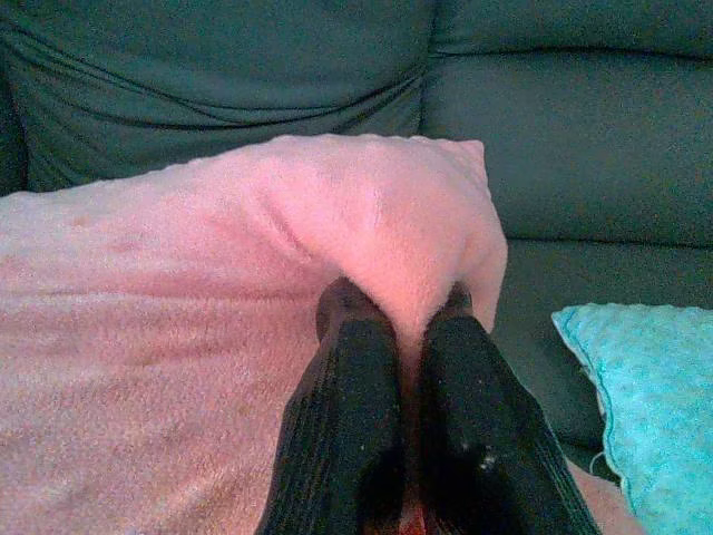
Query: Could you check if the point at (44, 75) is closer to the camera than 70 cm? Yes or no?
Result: yes
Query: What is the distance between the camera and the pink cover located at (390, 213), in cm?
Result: 9.1 cm
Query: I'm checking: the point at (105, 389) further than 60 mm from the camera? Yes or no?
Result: yes
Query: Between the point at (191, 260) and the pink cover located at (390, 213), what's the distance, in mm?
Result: 61 mm
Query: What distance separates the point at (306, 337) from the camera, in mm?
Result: 109 mm
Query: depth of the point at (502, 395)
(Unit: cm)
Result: 6.3 cm
